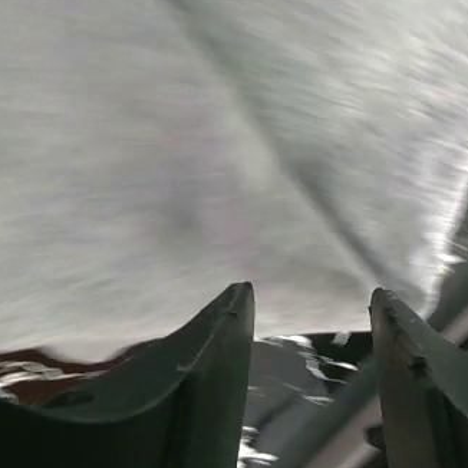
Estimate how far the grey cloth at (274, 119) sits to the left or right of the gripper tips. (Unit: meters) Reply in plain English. Centering the tool tip on the grey cloth at (274, 119) calls for a sideways translation of 0.013m left.
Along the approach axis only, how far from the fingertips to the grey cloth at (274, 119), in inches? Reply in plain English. The approach-axis offset between the TCP and the grey cloth at (274, 119) is 2.4in.
